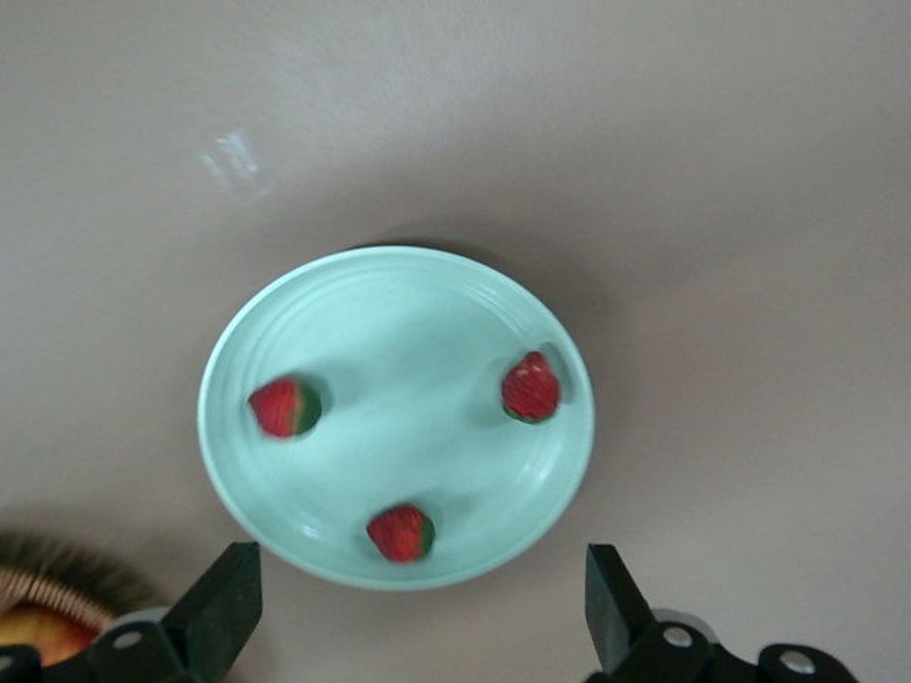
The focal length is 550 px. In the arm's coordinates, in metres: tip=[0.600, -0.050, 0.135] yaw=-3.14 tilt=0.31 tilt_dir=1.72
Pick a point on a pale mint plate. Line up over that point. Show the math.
Pale mint plate: at (406, 319)
Spot straight below the gripper: (426, 365)
Gap right in the image ≈ -0.009 m
Gap up in the image ≈ 0.026 m
Image right, in the arm's axes = (cos(yaw), sin(yaw)) = (cos(-3.14), sin(-3.14)) = (-1.000, -0.002)
Image up, in the arm's axes = (-sin(yaw), cos(yaw)) = (0.002, -1.000)
Move = gap right × image right + gap up × image up = -0.009 × (-1.000, -0.002) + 0.026 × (0.002, -1.000) = (0.009, -0.026) m
New position = tip + move = (0.600, -0.050) + (0.009, -0.026) = (0.609, -0.076) m
Length of the move = √(0.009² + (-0.026)²) = 0.028 m
Lined up already (within 0.02 m)? 0.028 ≥ 0.02, so no
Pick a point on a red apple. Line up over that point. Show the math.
Red apple: at (36, 629)
Spot straight below the gripper: (426, 365)
Gap right in the image ≈ -0.217 m
Gap up in the image ≈ -0.133 m
Image right, in the arm's axes = (cos(yaw), sin(yaw)) = (cos(-3.14), sin(-3.14)) = (-1.000, -0.002)
Image up, in the arm's axes = (-sin(yaw), cos(yaw)) = (0.002, -1.000)
Move = gap right × image right + gap up × image up = -0.217 × (-1.000, -0.002) + (-0.133) × (0.002, -1.000) = (0.217, 0.133) m
New position = tip + move = (0.600, -0.050) + (0.217, 0.133) = (0.817, 0.083) m
Length of the move = √(0.217² + 0.133²) = 0.255 m
Lined up already (within 0.02 m)? 0.255 ≥ 0.02, so no
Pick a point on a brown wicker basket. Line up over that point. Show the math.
Brown wicker basket: at (50, 585)
Spot straight below the gripper: (426, 365)
Gap right in the image ≈ -0.205 m
Gap up in the image ≈ -0.107 m
Image right, in the arm's axes = (cos(yaw), sin(yaw)) = (cos(-3.14), sin(-3.14)) = (-1.000, -0.002)
Image up, in the arm's axes = (-sin(yaw), cos(yaw)) = (0.002, -1.000)
Move = gap right × image right + gap up × image up = -0.205 × (-1.000, -0.002) + (-0.107) × (0.002, -1.000) = (0.205, 0.107) m
New position = tip + move = (0.600, -0.050) + (0.205, 0.107) = (0.805, 0.057) m
Length of the move = √(0.205² + 0.107²) = 0.231 m
Lined up already (within 0.02 m)? 0.231 ≥ 0.02, so no
